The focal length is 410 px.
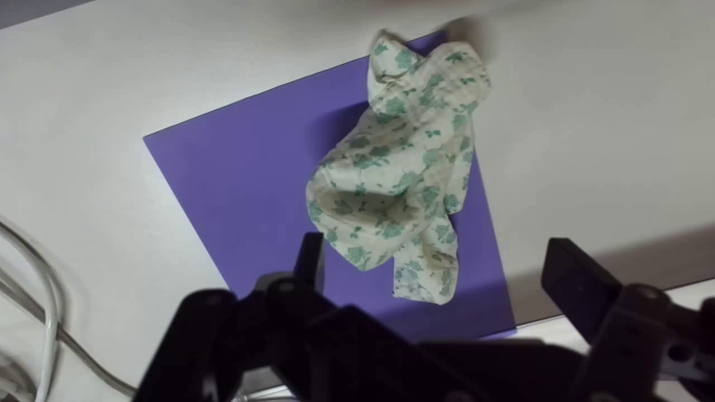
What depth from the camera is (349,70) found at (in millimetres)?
324

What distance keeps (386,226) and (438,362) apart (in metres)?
0.19

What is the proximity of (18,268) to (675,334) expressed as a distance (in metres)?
0.47

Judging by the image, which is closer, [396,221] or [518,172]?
[396,221]

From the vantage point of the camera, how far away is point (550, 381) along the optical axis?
85 mm

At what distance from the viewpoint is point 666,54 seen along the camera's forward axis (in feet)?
1.12

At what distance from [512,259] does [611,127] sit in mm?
150

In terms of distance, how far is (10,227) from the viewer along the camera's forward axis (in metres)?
0.35

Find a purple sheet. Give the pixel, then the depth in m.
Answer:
(234, 168), 0.347 m

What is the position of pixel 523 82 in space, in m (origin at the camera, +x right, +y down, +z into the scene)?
(0.136, -0.100, 0.341)

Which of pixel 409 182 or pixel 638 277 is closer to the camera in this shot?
pixel 409 182

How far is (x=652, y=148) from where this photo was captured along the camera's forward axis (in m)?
0.38

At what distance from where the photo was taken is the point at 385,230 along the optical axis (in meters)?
0.27

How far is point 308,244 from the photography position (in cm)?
14.5

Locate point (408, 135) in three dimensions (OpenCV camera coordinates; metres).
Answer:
(0.034, -0.046, 0.284)

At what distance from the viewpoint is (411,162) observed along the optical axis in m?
0.28

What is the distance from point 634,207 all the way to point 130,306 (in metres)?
0.49

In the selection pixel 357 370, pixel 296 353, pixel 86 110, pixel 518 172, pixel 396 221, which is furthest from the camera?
pixel 518 172
